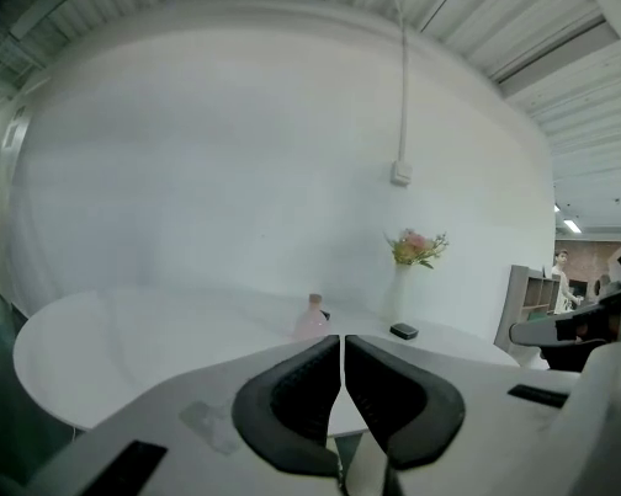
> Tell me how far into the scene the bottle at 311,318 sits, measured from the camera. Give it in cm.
40.4 centimeters
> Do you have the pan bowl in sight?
no
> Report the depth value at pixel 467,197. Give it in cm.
74.3 centimeters
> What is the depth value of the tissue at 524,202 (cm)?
not in frame
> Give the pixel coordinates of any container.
403,331
